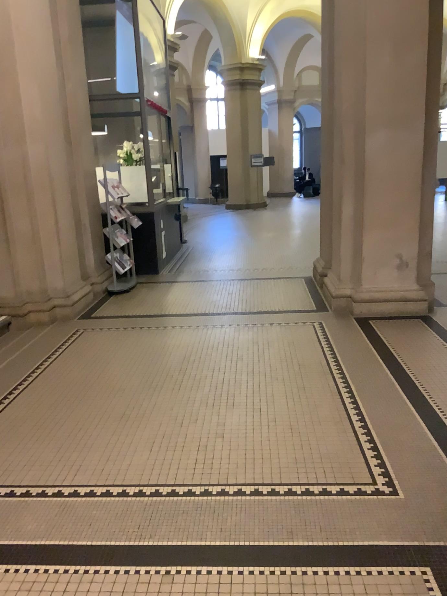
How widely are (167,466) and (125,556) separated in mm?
628

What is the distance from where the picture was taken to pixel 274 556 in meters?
2.04

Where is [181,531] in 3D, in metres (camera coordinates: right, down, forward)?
(-0.18, 0.99, 2.20)

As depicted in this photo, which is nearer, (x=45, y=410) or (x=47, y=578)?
(x=47, y=578)

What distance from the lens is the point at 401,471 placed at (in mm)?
2548

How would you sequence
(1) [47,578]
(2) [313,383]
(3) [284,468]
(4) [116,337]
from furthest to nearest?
1. (4) [116,337]
2. (2) [313,383]
3. (3) [284,468]
4. (1) [47,578]

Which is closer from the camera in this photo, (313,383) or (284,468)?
(284,468)

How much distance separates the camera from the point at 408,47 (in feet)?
14.9

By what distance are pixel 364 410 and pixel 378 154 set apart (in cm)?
271

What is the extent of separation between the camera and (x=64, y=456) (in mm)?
2804

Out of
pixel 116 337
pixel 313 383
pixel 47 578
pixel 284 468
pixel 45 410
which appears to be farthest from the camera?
pixel 116 337

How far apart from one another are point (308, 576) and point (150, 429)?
137 centimetres

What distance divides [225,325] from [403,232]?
1896 millimetres

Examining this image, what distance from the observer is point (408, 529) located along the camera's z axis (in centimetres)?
214

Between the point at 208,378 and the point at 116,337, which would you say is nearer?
the point at 208,378

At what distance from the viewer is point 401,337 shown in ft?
14.5

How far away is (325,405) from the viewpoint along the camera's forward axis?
327 cm

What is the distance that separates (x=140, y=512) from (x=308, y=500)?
0.76m

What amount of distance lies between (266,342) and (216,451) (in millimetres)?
1764

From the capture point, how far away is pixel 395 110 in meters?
4.72

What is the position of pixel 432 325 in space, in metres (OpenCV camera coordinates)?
(1.88, 0.24, 4.68)

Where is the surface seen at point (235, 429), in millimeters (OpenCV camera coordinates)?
(69, 765, 3020)

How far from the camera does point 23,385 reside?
3.77m
